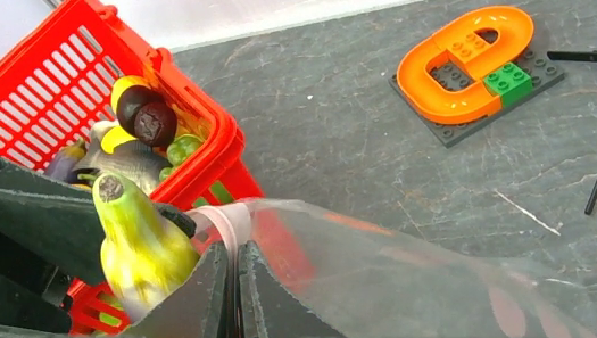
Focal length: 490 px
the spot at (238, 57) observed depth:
79.6 centimeters
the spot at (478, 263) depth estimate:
44.2 centimeters
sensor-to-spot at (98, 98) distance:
67.4 centimeters
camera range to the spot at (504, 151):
49.7 centimeters
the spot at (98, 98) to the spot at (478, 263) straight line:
52.9 centimeters
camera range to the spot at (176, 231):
14.2 centimeters
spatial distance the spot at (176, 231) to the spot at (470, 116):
42.6 centimeters
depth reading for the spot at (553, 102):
50.6 centimeters
